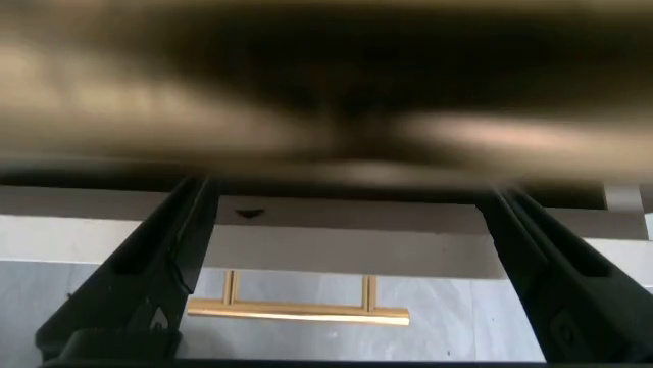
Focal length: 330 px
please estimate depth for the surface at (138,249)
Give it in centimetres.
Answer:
Approximately 8.8 centimetres
